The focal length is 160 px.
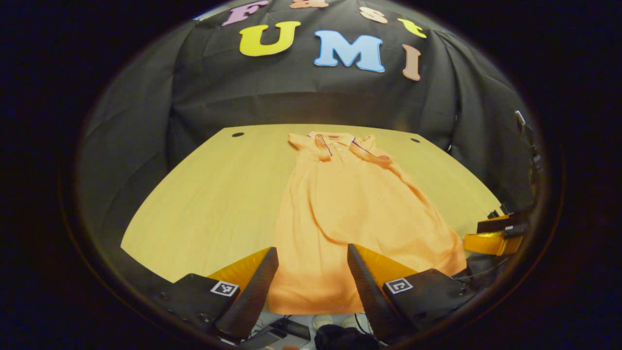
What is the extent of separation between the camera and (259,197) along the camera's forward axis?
0.984 ft

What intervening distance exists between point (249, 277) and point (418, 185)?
1.416 ft

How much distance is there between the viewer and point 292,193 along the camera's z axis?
306 mm

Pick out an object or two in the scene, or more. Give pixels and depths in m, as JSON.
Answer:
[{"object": "table", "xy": [209, 194], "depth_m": 0.293}, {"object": "orange shirt", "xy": [354, 214], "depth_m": 0.267}]

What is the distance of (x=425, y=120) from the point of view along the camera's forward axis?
28.35 inches

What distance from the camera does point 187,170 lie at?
14.48 inches

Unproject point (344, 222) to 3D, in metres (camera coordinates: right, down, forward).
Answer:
(0.056, 0.083, 0.250)

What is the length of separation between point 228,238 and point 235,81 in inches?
33.19

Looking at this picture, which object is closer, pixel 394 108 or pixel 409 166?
pixel 409 166

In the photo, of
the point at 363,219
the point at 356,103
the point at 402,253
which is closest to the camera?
the point at 402,253

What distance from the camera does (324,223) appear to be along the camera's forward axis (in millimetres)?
247

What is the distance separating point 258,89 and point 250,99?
75 mm

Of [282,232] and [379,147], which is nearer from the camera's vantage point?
[282,232]

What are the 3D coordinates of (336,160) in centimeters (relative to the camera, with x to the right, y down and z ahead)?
(7.1, -5.9, 43.3)

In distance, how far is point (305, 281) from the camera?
0.164m

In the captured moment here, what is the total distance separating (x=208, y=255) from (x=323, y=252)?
18.2cm

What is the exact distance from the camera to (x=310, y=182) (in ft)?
1.102

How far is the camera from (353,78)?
61.6 centimetres
